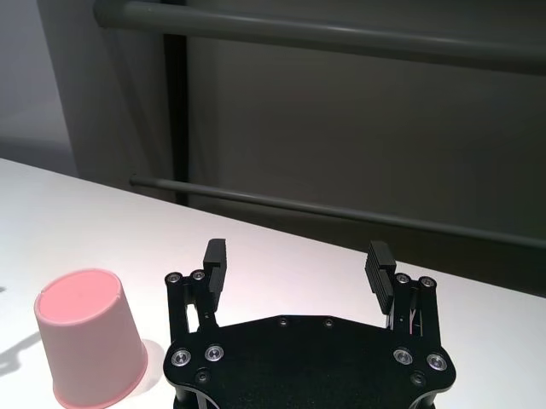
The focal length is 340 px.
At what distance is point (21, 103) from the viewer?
0.55 m

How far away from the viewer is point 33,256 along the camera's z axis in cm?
36.9

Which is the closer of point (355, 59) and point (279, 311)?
point (279, 311)

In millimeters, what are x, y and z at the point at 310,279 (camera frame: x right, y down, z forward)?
(41, 80, 381)

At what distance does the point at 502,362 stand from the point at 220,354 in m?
0.32

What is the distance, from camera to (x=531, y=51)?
50.2 centimetres

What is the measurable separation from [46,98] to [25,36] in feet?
0.29

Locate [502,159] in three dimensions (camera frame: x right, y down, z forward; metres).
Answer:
(0.530, -0.113, 0.775)

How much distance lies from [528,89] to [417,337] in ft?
2.65

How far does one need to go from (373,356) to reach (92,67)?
2.185ft

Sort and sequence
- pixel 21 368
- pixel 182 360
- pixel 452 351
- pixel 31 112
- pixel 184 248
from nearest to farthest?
pixel 182 360, pixel 21 368, pixel 452 351, pixel 184 248, pixel 31 112

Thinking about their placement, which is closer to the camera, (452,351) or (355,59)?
(452,351)

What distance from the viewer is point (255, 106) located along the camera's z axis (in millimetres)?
828

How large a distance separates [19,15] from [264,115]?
0.50 metres

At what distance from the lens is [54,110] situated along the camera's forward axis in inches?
21.36

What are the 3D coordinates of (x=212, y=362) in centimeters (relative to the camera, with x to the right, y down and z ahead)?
(-1.9, 4.8, 10.3)

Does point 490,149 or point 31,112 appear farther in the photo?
point 490,149

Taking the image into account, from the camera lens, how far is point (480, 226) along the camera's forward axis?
872mm

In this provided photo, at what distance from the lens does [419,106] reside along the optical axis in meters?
0.75

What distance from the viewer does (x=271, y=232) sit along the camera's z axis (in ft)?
1.48

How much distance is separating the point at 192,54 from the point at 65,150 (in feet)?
1.29

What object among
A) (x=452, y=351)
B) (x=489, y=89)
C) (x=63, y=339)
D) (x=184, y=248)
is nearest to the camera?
(x=63, y=339)

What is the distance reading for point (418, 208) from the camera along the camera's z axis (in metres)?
0.88
